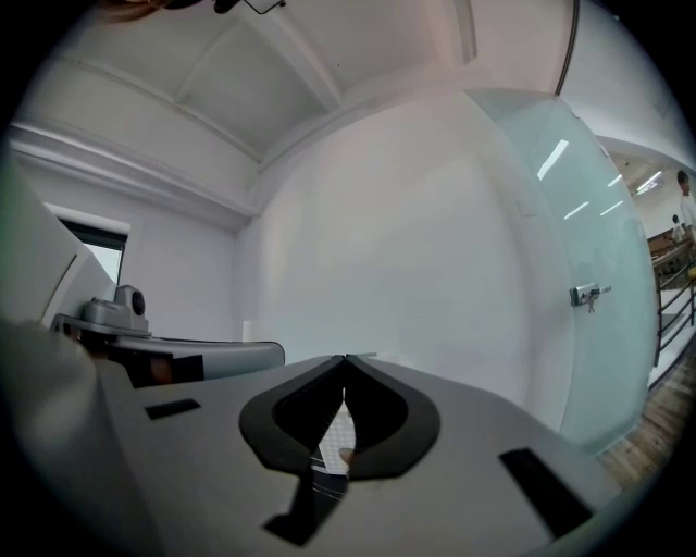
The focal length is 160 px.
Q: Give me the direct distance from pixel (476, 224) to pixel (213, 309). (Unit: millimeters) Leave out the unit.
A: 2084
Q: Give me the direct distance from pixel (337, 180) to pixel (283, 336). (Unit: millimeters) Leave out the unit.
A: 1146
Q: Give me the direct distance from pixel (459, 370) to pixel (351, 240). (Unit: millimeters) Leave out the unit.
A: 850
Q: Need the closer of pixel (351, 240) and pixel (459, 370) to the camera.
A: pixel (459, 370)
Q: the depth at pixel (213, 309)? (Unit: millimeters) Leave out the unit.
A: 1302
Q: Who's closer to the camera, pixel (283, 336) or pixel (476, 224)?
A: pixel (476, 224)
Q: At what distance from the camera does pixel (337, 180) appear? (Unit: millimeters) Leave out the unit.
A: 1020
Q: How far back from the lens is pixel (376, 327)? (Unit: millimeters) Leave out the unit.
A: 795
